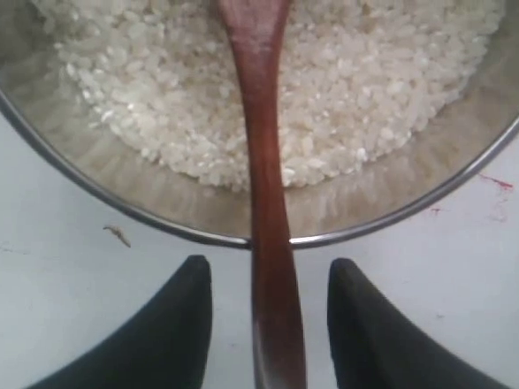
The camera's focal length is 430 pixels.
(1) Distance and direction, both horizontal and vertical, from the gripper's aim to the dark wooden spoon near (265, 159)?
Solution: 1 millimeter to the left and 41 millimeters up, then it's aligned.
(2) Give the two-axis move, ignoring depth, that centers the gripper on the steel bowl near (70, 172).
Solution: Slide 48 millimeters to the left and 39 millimeters up.
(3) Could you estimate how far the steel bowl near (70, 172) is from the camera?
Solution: Looks like 106 millimeters.
